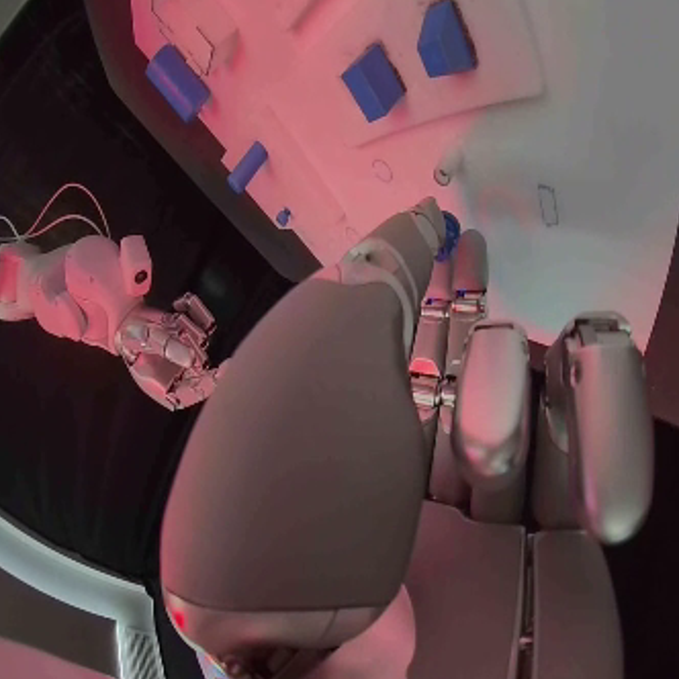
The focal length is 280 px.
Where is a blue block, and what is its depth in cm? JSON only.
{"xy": [373, 82], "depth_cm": 9.6}
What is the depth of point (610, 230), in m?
0.097
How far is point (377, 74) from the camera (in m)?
0.096
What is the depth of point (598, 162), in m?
0.081
